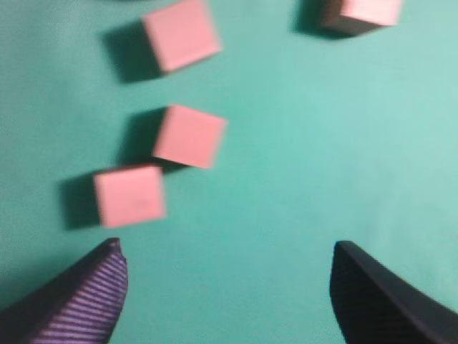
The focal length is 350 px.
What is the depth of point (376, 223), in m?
0.257
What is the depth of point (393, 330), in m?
0.079
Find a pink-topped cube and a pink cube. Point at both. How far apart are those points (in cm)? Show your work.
Pink-topped cube: at (189, 137), depth ≈ 18.7 cm
Pink cube: at (183, 39), depth ≈ 17.8 cm
Difference across the image ≈ 4.9 cm
Depth difference = 18.7 - 17.8 = 0.9 cm
Distance = sqrt(difference across the image^2 + depth difference^2) = sqrt(4.9^2 + 0.9^2) = 5.0 cm
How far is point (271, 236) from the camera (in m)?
0.240
